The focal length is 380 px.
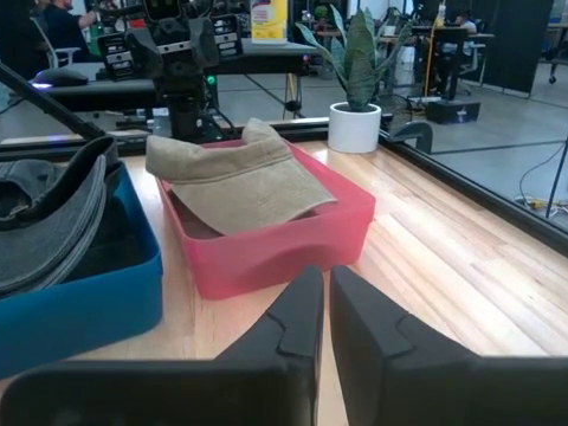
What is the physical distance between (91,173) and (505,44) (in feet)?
16.89

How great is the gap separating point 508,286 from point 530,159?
3.09m

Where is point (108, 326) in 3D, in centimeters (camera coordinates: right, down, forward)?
(-13.5, 8.7, 29.5)

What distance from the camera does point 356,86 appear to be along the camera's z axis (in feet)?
2.16

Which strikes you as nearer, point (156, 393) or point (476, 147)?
point (156, 393)

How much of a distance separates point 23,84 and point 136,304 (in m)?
0.51

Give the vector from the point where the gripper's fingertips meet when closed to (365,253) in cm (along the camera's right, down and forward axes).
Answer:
(7.6, 2.6, 30.8)

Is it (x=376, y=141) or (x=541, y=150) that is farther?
(x=541, y=150)

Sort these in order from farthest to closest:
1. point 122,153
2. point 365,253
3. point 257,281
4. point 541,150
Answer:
point 541,150 → point 122,153 → point 365,253 → point 257,281

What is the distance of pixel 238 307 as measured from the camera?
341 mm

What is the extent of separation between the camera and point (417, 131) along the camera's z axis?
0.71m

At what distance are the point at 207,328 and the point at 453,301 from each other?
0.22m

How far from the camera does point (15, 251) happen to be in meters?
0.29

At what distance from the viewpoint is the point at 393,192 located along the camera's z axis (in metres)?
0.56

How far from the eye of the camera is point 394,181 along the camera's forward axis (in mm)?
597

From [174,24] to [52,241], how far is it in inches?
13.62

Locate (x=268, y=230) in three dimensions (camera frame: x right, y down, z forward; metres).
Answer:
(-0.014, 0.015, 0.330)

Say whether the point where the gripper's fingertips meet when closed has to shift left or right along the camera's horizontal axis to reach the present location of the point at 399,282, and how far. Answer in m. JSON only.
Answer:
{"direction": "right", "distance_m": 0.101}

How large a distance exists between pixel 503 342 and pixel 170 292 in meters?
0.29

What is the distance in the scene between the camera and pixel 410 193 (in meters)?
0.56

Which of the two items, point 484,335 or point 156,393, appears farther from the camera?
point 484,335

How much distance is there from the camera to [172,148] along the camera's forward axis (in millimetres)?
413

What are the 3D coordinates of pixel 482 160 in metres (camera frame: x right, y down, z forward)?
(1.517, -0.403, 2.892)

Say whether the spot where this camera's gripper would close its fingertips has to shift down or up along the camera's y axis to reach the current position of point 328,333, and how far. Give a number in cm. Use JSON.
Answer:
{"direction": "down", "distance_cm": 8.0}

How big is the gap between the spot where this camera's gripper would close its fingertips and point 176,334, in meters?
0.24

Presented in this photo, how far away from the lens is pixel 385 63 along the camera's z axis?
64.4 cm

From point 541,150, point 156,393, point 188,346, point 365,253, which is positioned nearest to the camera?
point 156,393
